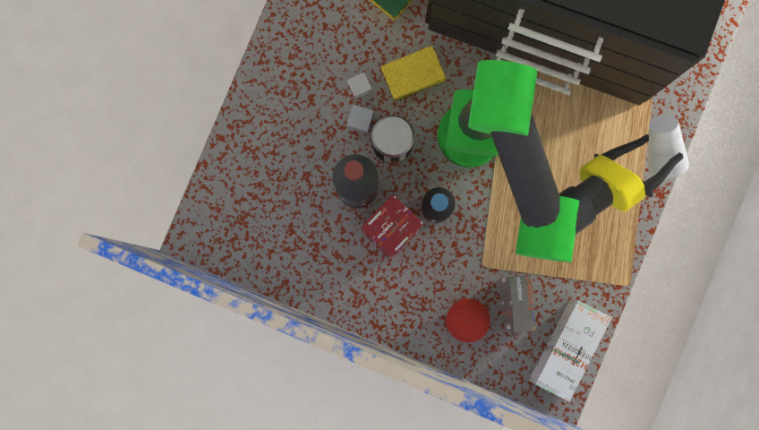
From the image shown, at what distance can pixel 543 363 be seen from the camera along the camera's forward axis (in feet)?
7.393

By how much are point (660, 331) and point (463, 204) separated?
3.385 feet

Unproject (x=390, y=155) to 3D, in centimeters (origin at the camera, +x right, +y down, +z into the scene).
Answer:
(1.9, -10.2, 224.4)

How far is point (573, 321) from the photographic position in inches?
87.83

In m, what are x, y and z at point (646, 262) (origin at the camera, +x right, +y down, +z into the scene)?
(0.653, 0.117, 3.188)

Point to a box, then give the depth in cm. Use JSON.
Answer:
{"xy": [517, 304], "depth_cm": 215.4}

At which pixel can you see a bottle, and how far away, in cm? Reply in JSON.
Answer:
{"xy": [438, 204], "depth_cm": 223.1}

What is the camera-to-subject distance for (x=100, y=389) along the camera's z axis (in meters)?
3.171

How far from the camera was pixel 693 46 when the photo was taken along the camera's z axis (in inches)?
75.77

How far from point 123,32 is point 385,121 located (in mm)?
1209

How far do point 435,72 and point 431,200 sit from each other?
25.1 cm

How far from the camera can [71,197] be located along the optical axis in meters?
3.202

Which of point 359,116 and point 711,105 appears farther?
point 711,105

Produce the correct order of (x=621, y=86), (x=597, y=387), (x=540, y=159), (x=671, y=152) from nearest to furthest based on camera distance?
(x=540, y=159) < (x=671, y=152) < (x=621, y=86) < (x=597, y=387)

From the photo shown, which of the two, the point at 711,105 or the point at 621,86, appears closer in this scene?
the point at 621,86

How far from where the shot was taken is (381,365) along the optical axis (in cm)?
177.5

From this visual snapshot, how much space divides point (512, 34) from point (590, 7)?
0.189 metres

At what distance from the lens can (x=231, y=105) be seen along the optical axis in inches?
92.94

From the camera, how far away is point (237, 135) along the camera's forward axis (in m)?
2.357
